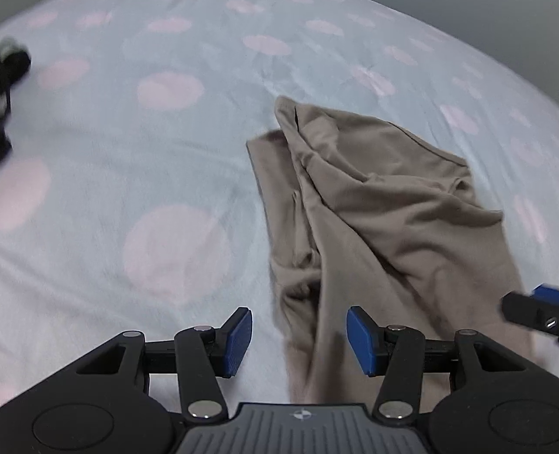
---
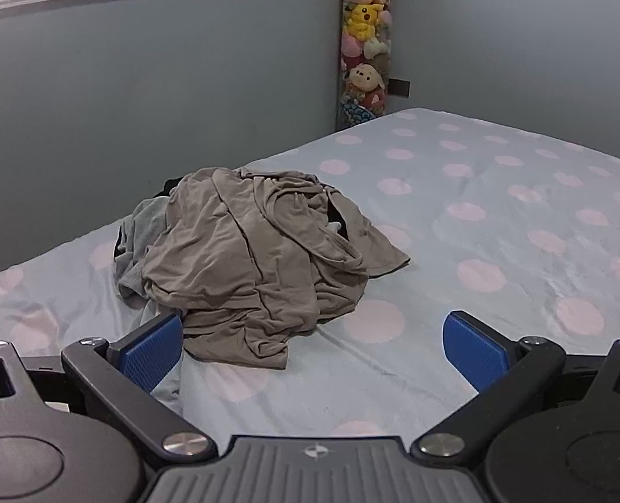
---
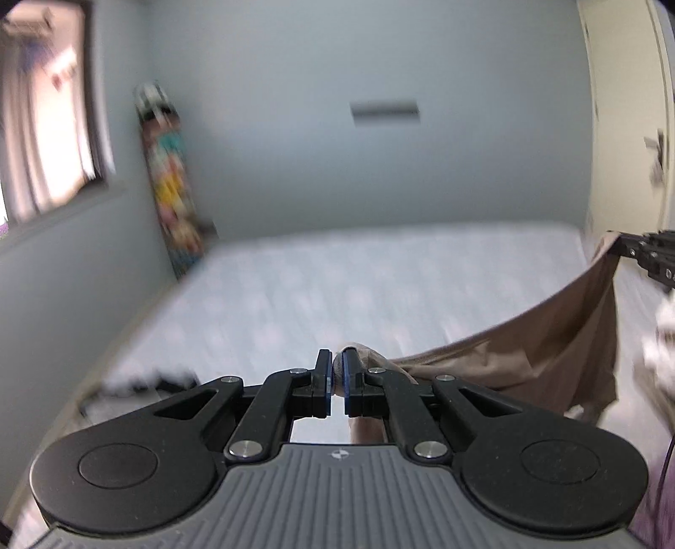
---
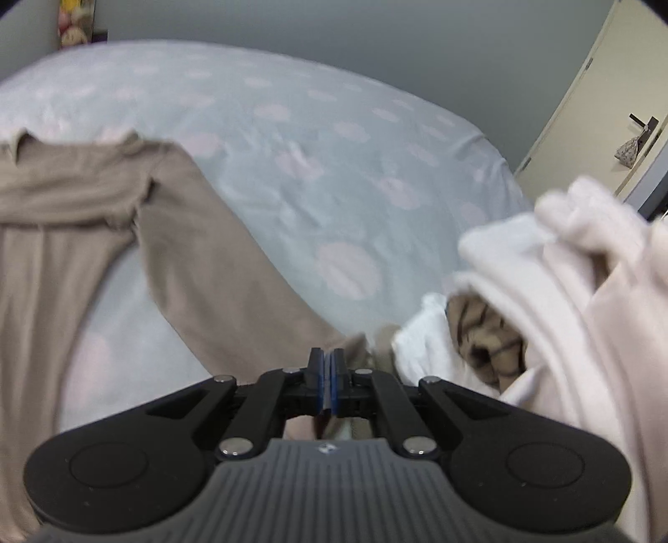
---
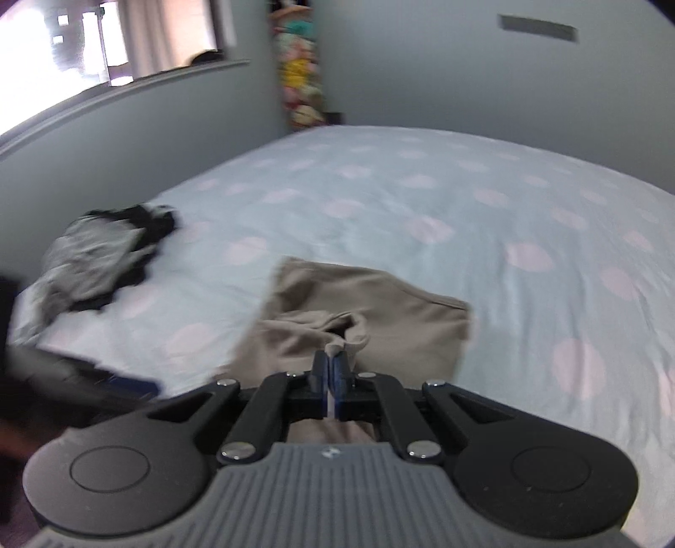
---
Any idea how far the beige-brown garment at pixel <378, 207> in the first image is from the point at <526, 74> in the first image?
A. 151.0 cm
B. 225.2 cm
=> A
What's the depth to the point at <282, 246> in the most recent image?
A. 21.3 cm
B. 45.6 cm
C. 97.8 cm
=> B
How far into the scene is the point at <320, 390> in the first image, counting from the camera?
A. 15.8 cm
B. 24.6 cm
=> A
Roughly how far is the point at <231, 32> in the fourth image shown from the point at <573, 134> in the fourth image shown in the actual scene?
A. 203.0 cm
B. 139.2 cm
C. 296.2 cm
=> A
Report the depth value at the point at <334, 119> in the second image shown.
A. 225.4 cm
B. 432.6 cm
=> A
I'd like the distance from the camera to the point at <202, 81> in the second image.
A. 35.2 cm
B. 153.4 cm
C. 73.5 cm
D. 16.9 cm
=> B
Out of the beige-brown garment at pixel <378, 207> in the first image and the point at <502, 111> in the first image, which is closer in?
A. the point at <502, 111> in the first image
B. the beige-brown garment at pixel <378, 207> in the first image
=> B
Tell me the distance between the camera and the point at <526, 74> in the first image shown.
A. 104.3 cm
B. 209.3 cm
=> A
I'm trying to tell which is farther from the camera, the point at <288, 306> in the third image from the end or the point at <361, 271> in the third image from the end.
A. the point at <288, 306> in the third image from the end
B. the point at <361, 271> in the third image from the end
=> B
